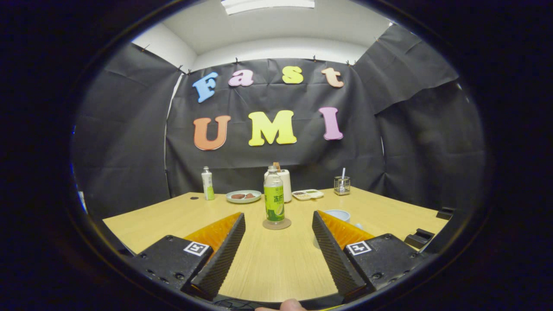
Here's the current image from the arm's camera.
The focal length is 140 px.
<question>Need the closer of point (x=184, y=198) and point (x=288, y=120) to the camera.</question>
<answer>Point (x=184, y=198).</answer>
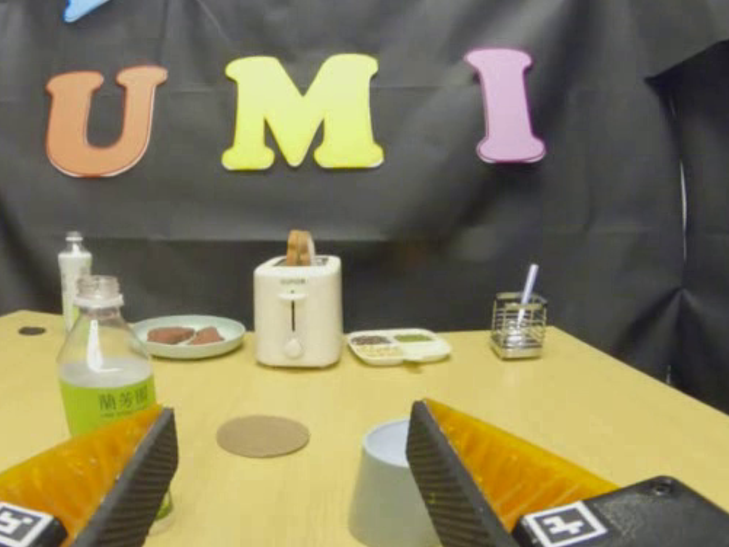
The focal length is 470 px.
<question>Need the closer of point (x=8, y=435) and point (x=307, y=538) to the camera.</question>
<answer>Point (x=307, y=538).</answer>
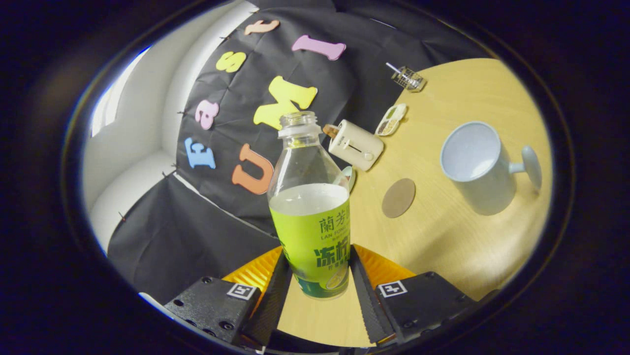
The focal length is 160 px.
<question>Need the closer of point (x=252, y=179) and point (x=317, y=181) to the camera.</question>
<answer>Point (x=317, y=181).</answer>
